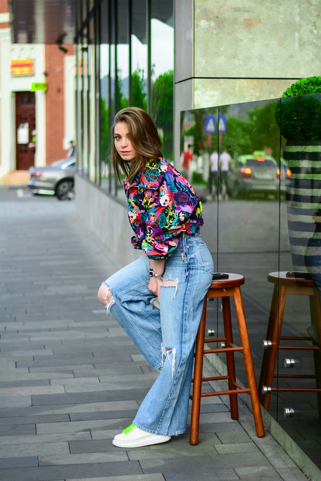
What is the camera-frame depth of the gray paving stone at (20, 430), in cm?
394.9
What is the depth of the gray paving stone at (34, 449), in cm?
368.0
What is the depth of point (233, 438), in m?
3.818
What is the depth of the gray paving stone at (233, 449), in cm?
366.8
